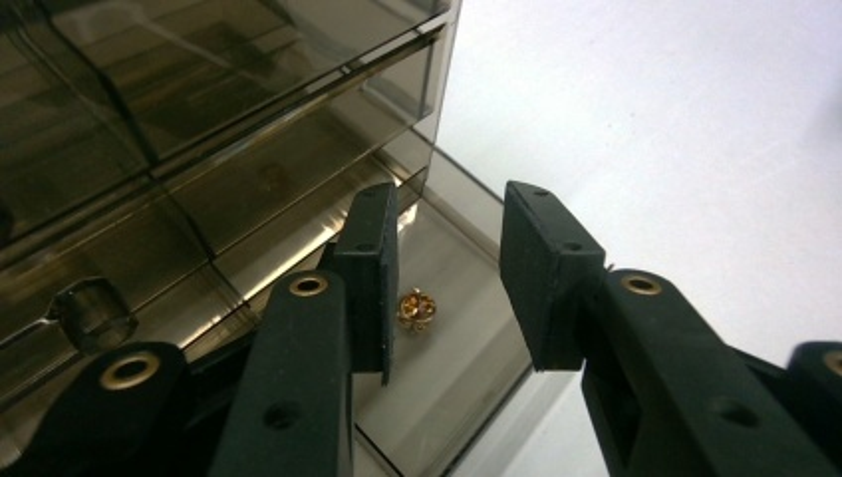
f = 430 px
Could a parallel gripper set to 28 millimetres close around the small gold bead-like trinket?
yes
